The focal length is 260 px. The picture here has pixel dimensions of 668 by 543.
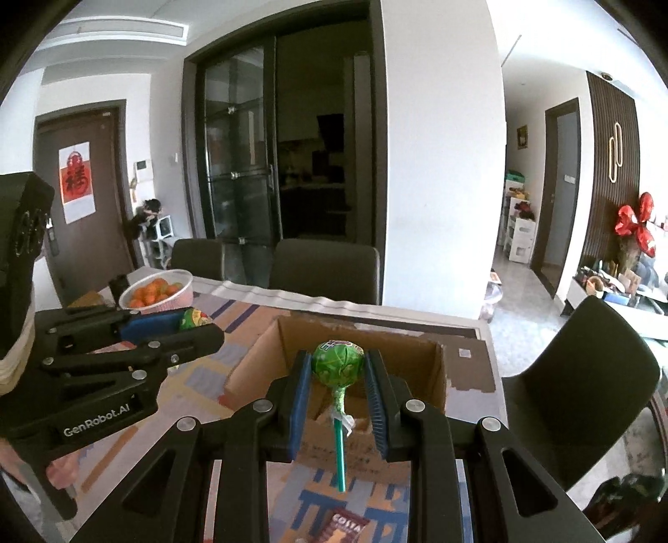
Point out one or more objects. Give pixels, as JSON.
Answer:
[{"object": "box", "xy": [439, 372]}, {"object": "Costa packet", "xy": [345, 524]}]

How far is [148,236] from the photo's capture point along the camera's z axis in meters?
1.77

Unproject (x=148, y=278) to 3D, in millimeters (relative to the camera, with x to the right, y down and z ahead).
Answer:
(-625, -31, 685)

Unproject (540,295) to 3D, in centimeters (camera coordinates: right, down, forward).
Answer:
(209.6, 8.4, 206.1)

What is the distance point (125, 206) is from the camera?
1597mm

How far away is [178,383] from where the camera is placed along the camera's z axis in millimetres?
411

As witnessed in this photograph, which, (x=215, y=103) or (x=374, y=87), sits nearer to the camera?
(x=374, y=87)

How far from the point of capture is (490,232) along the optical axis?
112.1 centimetres

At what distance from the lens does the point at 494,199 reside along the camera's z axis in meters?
1.04

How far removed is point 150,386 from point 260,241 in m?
1.81

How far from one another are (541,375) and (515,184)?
11.720 feet

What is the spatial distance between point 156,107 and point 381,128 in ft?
6.61

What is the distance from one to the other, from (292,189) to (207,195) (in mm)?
717

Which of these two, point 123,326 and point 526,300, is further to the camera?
point 526,300

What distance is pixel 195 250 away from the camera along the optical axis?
90.5cm

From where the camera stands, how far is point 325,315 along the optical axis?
630 millimetres

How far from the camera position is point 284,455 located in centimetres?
6.2
